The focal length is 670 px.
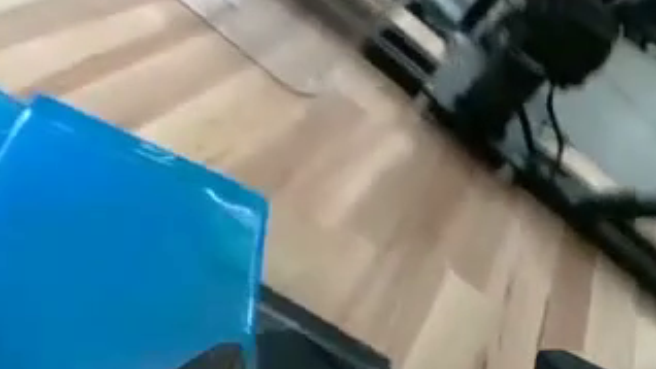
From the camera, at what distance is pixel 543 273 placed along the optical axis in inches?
22.72

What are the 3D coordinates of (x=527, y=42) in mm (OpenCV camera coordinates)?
(181, -128, 620)

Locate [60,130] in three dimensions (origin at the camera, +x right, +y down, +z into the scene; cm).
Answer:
(-13.5, -2.6, 34.6)

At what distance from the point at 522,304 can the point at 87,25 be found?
38.6 centimetres

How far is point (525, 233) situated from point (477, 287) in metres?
0.126

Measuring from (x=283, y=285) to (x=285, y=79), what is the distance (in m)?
0.225

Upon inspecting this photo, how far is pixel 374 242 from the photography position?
481 millimetres

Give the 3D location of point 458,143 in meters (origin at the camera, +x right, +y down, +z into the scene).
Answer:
(0.130, -0.040, 0.671)

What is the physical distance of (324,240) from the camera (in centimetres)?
45.5

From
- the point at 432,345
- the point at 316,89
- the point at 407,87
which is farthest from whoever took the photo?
the point at 407,87

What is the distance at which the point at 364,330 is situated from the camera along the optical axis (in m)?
0.411

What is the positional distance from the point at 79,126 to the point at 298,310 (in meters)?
0.151

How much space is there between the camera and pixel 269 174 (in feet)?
1.560

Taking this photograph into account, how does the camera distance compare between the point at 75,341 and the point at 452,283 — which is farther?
the point at 452,283

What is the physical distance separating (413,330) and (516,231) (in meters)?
0.214

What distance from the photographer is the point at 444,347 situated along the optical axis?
1.446ft

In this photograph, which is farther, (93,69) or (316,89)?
(316,89)

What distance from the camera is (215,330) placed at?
0.305 meters

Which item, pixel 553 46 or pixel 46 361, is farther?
pixel 553 46

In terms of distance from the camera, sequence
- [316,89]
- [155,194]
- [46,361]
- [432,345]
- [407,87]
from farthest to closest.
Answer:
[407,87]
[316,89]
[432,345]
[155,194]
[46,361]

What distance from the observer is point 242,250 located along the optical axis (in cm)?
35.2

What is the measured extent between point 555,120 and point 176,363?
1.757ft

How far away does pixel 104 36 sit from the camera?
48.7 centimetres
